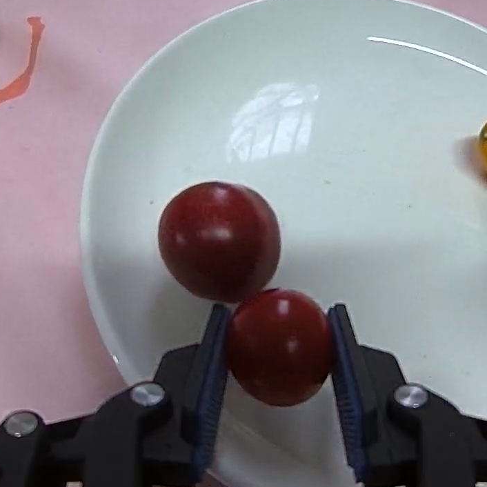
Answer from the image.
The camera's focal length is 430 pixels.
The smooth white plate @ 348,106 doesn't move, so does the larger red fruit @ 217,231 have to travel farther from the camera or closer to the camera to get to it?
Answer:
Farther.
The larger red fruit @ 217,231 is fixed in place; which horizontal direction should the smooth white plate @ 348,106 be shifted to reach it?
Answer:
Left.
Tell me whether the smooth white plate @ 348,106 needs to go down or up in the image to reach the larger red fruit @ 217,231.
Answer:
Down.
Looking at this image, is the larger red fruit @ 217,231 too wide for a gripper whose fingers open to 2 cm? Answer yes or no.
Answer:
Yes.
